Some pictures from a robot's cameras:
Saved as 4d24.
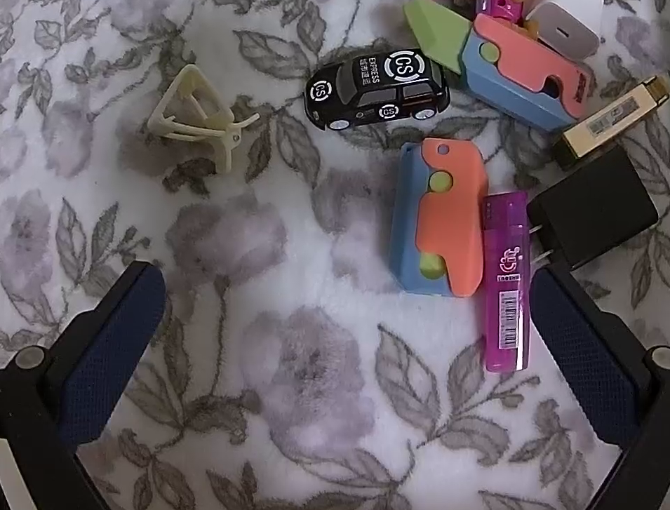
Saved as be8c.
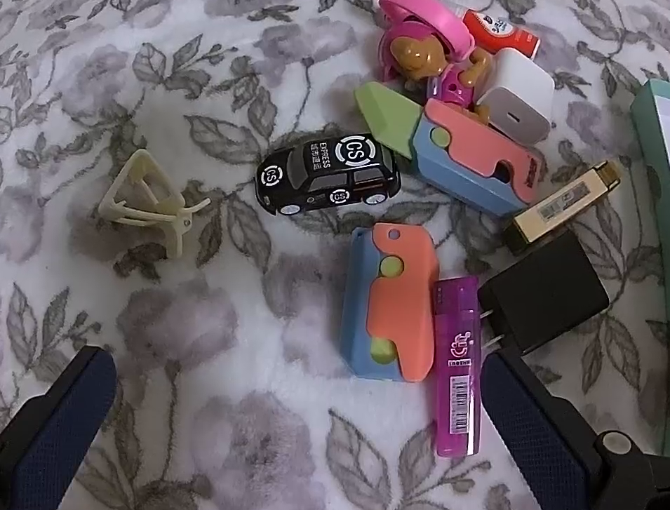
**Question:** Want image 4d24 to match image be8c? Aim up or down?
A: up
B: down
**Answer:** A

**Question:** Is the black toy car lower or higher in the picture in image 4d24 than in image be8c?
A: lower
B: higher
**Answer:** B

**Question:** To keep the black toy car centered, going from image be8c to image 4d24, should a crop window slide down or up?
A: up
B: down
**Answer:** A

